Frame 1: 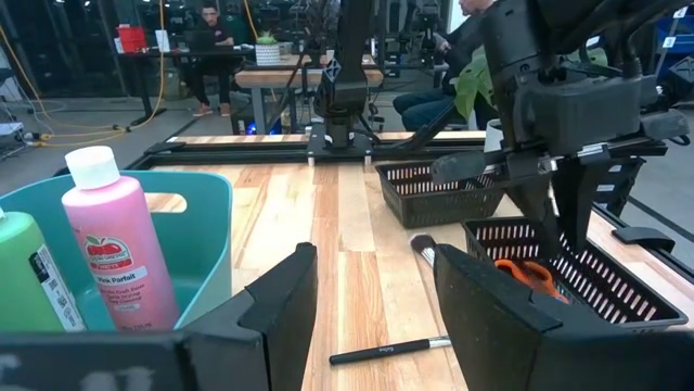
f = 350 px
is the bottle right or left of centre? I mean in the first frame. Left
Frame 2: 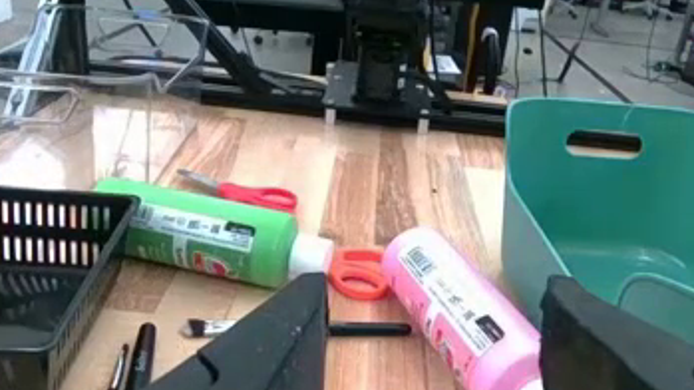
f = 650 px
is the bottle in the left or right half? Right
